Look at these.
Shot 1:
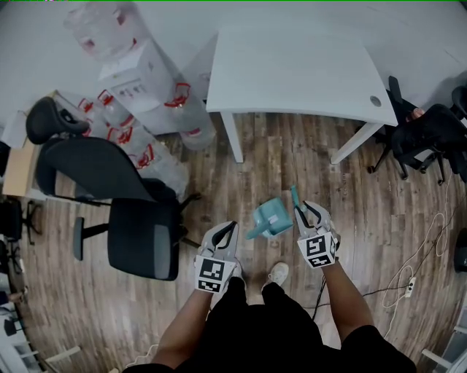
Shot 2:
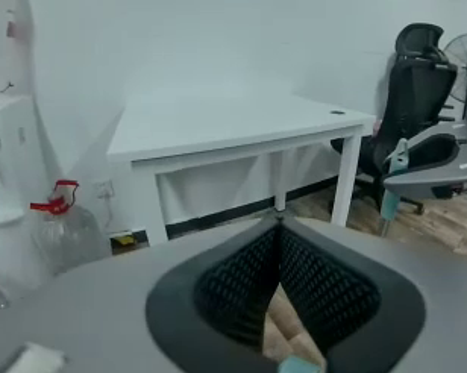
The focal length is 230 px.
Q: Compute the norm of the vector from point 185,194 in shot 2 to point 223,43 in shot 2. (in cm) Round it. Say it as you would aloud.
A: Eighty centimetres
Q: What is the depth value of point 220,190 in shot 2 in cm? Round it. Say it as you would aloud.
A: One hundred thirty-three centimetres
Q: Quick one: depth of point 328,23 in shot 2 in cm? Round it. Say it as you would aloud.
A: One hundred four centimetres
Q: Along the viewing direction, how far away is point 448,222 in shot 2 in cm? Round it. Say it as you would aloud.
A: One hundred twenty-two centimetres
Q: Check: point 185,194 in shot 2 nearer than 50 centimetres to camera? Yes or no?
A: No
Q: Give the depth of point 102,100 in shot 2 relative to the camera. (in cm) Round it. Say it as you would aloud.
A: Ninety centimetres
